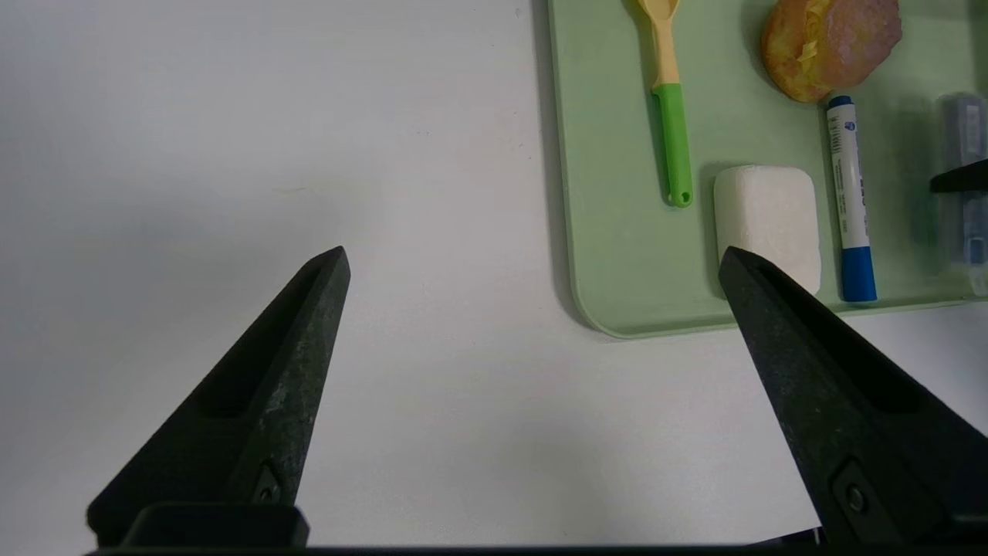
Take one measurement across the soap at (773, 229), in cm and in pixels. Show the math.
Real size ~ 6.4 cm
Edges: (716, 235), (817, 226)
Apparent size = sqrt((817 - 716)**2 + (235 - 226)**2) = 101 px
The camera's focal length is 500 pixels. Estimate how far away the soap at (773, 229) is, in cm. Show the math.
Distance from the camera = focal length * real size / apparent size = 500 * 6.4 / 101 = 31.7 cm
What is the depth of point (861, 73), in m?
0.313
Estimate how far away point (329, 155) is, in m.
0.267
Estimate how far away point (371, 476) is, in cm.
26.2
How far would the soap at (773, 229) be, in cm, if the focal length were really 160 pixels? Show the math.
Distance from the camera = focal length * real size / apparent size = 160 * 6.4 / 101 = 10.1 cm
